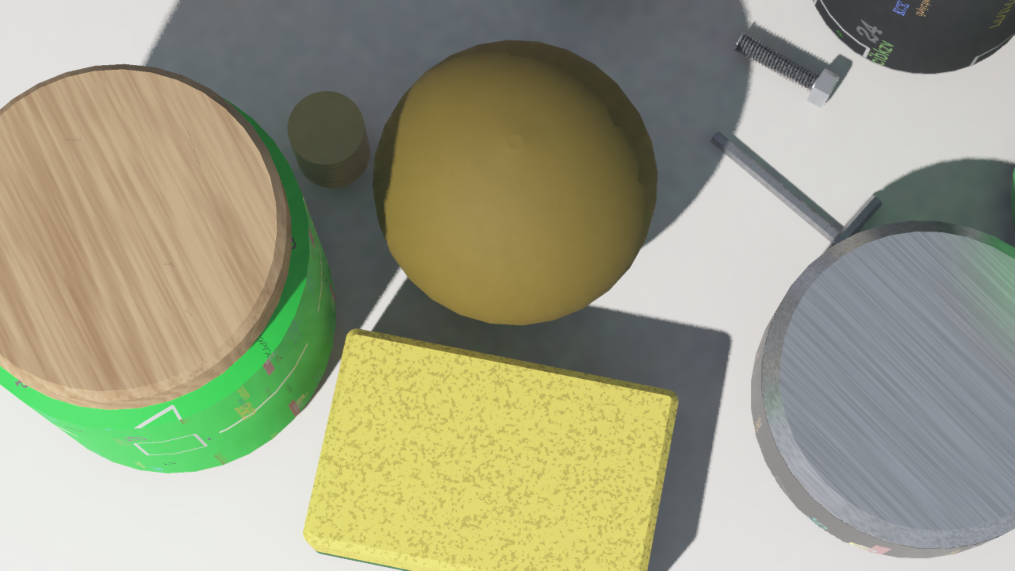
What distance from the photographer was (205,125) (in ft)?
1.544

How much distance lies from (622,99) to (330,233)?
0.319ft

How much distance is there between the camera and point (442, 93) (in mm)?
510

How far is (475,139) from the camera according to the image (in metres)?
0.499

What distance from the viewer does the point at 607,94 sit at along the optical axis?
0.515 m

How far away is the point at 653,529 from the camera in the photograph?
1.715 ft

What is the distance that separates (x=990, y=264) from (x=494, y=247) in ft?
0.427

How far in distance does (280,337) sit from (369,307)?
0.086 metres

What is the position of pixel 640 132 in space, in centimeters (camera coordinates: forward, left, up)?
(51.9, -3.3, 3.8)

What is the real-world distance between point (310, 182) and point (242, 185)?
0.344 feet

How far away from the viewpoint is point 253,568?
0.548 metres

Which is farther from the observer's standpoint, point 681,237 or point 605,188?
point 681,237

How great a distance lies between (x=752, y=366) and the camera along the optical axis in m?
0.560

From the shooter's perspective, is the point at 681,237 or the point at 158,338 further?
the point at 681,237

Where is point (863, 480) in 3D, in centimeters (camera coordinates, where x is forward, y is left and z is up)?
(51.8, -8.9, -4.9)

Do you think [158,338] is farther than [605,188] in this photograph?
No

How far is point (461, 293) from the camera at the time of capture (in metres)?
0.514
